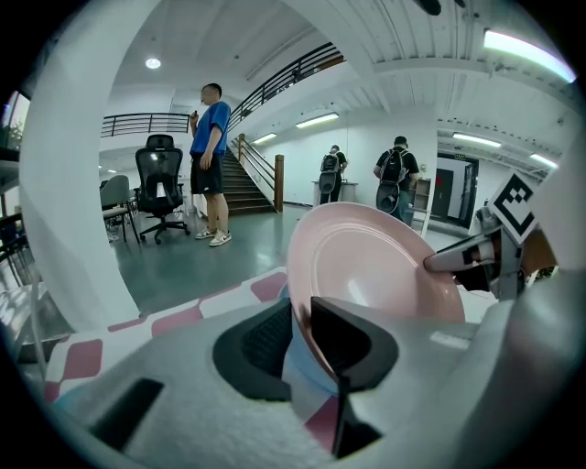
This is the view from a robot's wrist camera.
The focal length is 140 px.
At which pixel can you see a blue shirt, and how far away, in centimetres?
<204, 137>, 94 cm
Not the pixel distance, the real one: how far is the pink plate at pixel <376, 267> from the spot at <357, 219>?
Roughly 6 cm
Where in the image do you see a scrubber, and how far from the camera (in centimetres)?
Scrubber not found
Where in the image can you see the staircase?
<243, 182>
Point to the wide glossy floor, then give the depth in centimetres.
<184, 267>, 87 cm
